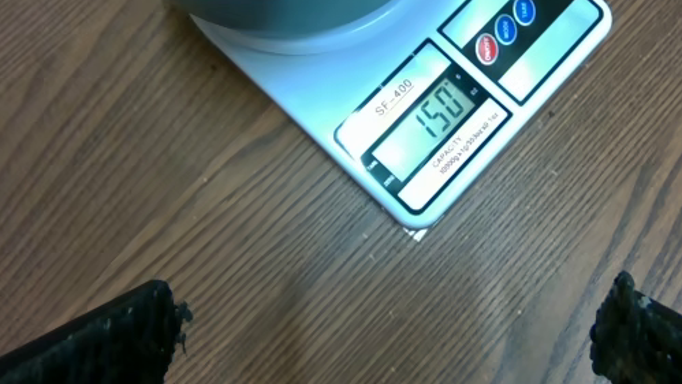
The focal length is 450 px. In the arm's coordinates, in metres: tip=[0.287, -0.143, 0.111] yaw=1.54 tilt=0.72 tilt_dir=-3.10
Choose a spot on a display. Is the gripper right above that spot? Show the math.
Display: at (427, 120)
Spot straight below the gripper: (408, 288)
Error right in the image ~ 0.010 m
Error up in the image ~ 0.076 m
Image right, in the arm's axes = (cos(yaw), sin(yaw)) = (cos(1.54), sin(1.54)) = (0.031, 1.000)
Image up, in the arm's axes = (-sin(yaw), cos(yaw)) = (-1.000, 0.031)
Move = error right * image right + error up * image up = 0.010 * (0.031, 1.000) + 0.076 * (-1.000, 0.031) = (-0.076, 0.012) m
Goal = tip + move = (0.287, -0.143) + (-0.076, 0.012) = (0.211, -0.131) m
Distance to move = sqrt((-0.076)**2 + 0.012**2) = 0.077 m
Lined up (within 0.02 m)? 0.077 >= 0.02, so no
